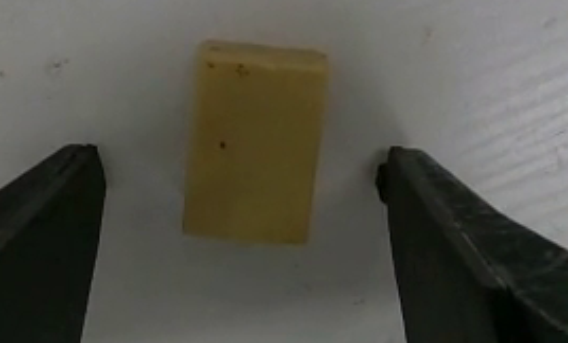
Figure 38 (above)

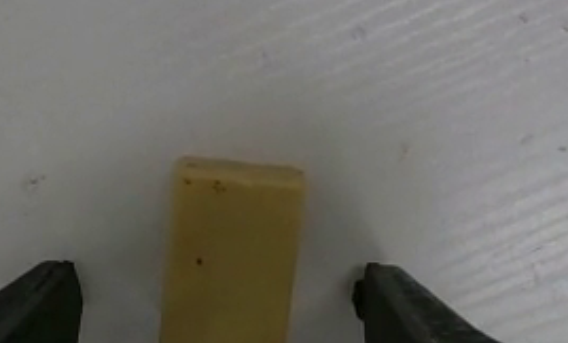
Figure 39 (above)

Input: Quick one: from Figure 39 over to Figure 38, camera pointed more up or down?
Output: down
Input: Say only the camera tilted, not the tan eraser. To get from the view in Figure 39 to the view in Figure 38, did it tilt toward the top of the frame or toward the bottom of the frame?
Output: toward the bottom of the frame
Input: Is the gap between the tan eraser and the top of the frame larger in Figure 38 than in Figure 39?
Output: no
